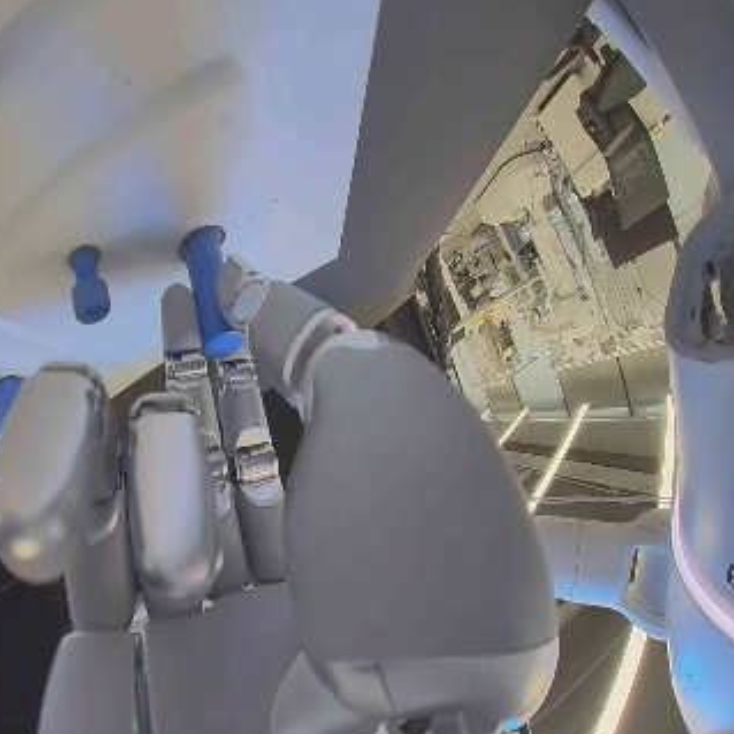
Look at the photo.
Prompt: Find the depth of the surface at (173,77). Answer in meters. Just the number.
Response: 0.061

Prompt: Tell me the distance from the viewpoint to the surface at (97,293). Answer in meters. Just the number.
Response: 0.077

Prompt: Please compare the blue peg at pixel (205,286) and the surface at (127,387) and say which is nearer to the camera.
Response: blue peg at pixel (205,286)

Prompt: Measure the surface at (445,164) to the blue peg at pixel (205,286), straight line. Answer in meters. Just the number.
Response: 0.188

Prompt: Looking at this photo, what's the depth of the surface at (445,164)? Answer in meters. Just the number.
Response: 0.218

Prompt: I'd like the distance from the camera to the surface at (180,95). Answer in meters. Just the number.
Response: 0.067

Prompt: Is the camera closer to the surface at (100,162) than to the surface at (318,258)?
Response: yep

